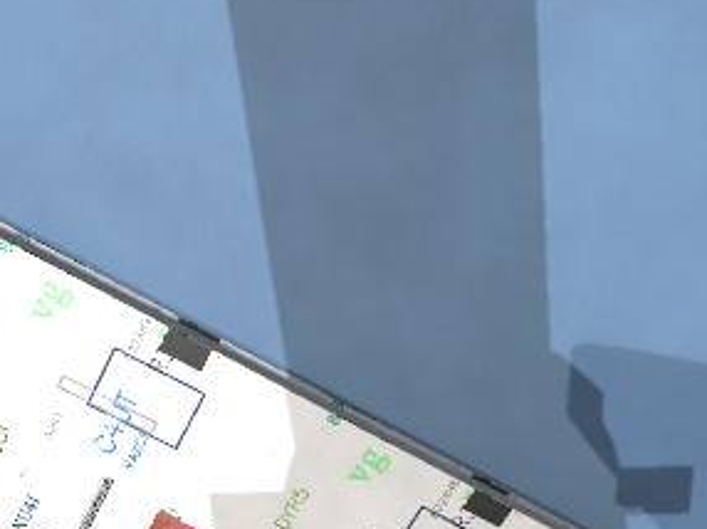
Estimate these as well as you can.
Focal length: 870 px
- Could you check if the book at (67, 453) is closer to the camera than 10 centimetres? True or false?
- False
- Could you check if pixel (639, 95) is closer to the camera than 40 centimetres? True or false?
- True
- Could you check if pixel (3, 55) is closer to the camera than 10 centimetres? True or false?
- False
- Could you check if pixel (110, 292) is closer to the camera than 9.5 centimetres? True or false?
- False
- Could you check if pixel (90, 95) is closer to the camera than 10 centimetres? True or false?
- False
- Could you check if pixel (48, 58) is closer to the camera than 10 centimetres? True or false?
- False
